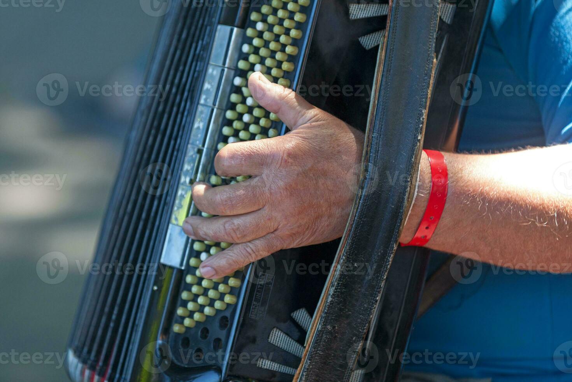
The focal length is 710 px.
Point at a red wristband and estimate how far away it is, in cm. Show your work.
Pixel: (433, 199)
Edges: (421, 246), (442, 154)
Size in pixels = √((442 - 421)² + (246 - 154)²) = 94 px
Physical size ≈ 7.0 cm
Depth = focal length × physical size / size in pixels = 710 × 7.0 / 94 = 52.9 cm
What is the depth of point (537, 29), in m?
0.588
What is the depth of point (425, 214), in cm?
53.2
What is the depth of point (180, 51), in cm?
64.5
